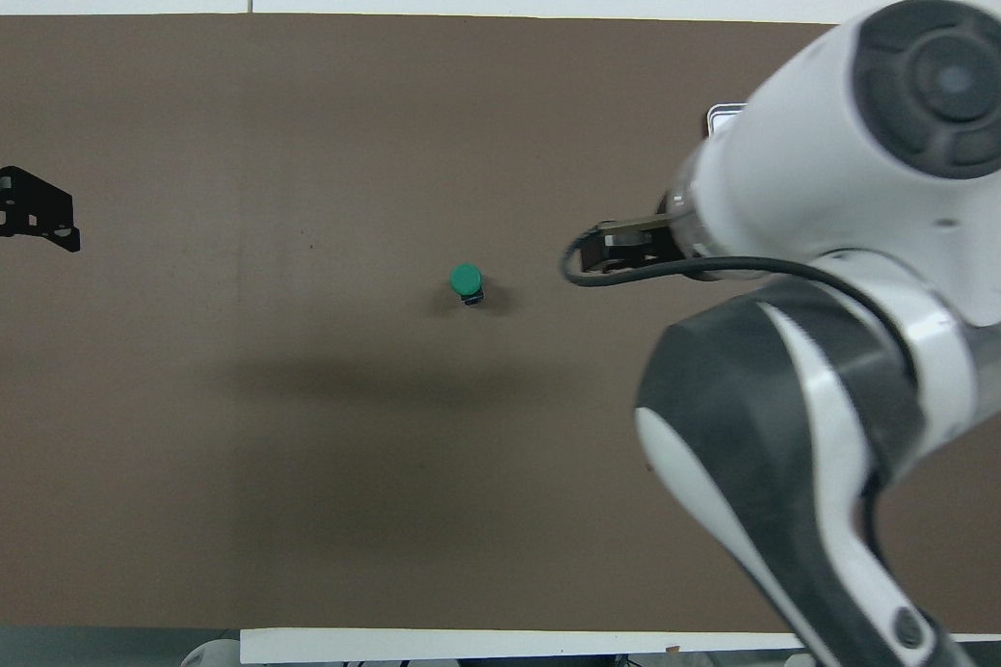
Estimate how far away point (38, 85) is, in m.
0.88
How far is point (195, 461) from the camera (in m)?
0.83
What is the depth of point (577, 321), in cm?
85.2
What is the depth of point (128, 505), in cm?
82.2
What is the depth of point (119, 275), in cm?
85.0
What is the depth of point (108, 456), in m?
0.84
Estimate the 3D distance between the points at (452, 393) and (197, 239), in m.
0.38
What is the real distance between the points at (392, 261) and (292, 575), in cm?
41.1
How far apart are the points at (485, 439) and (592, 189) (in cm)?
35.5
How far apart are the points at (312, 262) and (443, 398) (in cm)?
24.5
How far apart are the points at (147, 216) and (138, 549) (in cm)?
42.1
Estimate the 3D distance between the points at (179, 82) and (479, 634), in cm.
81.5
